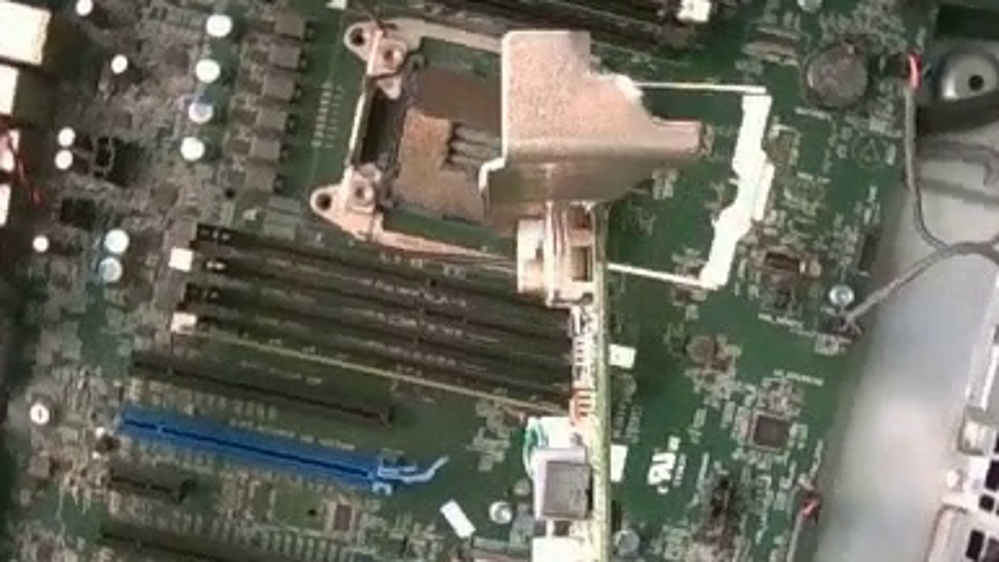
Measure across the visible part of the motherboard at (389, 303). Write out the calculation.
Real size ≈ 29.0 cm
Opposite edges: (25, 258), (855, 361)
Size in the image = √((855 − 25)² + (361 − 258)²) = 836 px
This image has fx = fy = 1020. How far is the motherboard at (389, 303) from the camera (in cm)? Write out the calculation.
Depth = focal length × real size / size in the image = 1020 × 29.0 / 836 = 35.4 cm
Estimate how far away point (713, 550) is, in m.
0.365
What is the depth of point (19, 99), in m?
0.321
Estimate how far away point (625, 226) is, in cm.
35.2
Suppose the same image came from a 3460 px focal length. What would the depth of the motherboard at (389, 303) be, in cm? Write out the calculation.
Depth = focal length × real size / size in the image = 3460 × 29.0 / 836 = 120.0 cm
